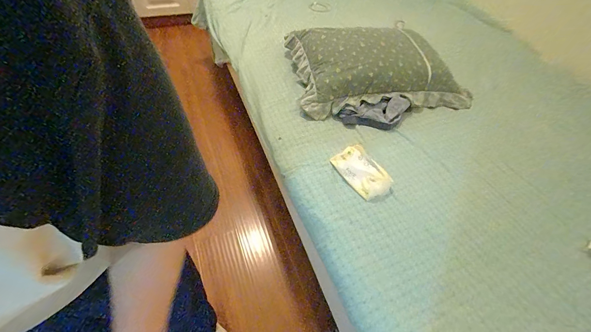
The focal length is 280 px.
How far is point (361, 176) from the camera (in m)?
0.791
